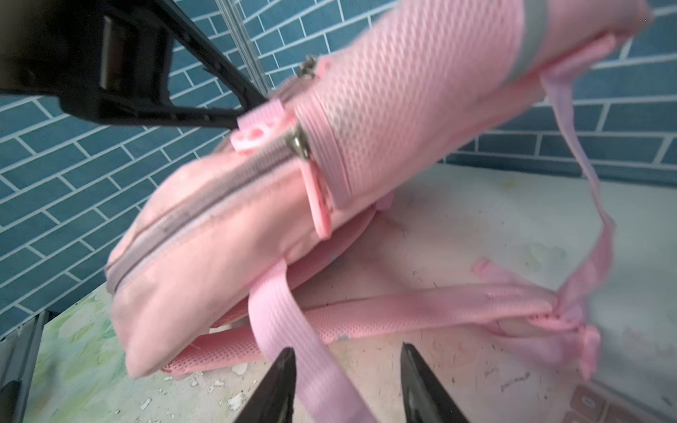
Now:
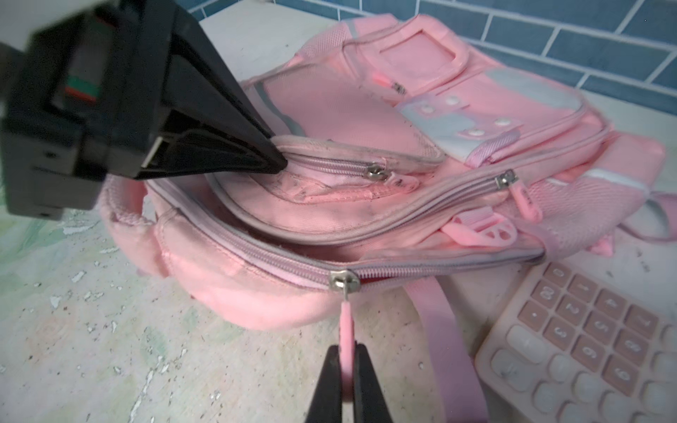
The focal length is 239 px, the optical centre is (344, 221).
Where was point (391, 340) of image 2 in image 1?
out of view
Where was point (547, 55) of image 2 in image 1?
[539, 155]
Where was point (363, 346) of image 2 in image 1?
moved
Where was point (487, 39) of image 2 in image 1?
[479, 150]
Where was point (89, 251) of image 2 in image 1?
[158, 379]
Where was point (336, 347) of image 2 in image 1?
moved
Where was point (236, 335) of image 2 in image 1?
out of view
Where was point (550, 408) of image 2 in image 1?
out of view
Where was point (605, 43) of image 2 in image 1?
[590, 140]
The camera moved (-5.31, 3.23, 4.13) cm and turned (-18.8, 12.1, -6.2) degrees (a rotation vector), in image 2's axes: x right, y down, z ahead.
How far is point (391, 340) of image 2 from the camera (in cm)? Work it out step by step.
Match in image 1: out of view, so can't triangulate
Depth by eye ≈ 19.3 cm
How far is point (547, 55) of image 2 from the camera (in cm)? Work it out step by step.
Match in image 1: (539, 155)
Lens distortion: small, but non-square pixels can throw off triangulation
Depth by eye ≈ 35.6 cm
